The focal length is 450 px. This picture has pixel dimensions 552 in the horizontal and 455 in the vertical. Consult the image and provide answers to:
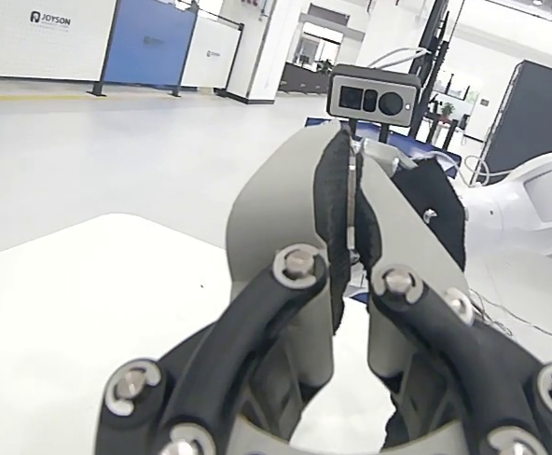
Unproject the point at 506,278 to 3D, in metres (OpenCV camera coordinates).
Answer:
(1.586, 0.370, 2.942)

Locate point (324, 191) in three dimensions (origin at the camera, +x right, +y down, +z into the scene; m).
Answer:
(0.012, -0.009, 0.108)

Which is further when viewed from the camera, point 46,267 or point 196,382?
point 46,267

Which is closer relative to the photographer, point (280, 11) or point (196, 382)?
point (196, 382)

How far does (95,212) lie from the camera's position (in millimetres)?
2222

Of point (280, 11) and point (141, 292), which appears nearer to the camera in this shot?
point (141, 292)

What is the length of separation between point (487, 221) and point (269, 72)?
5.686m

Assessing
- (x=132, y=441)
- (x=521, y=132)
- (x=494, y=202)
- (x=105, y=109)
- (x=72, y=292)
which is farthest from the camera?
(x=105, y=109)

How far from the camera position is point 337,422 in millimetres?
511

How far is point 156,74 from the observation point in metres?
4.901

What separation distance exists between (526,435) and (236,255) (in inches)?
2.66

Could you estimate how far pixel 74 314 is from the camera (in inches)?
22.59

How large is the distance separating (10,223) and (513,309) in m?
2.559

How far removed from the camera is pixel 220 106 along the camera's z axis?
17.952 feet

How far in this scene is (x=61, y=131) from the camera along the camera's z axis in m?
3.109

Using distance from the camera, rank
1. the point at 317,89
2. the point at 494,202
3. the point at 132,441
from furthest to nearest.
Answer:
the point at 317,89 → the point at 494,202 → the point at 132,441

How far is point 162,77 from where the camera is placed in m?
5.022

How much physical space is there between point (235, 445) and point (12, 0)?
158.32 inches

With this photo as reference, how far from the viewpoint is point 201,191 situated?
283.2cm

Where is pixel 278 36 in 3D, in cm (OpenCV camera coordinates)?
(0.2, -244.3, 554.9)

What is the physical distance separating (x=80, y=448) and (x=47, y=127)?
3149 millimetres

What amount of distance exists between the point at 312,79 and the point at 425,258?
722.3 cm

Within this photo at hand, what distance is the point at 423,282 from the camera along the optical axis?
0.286ft
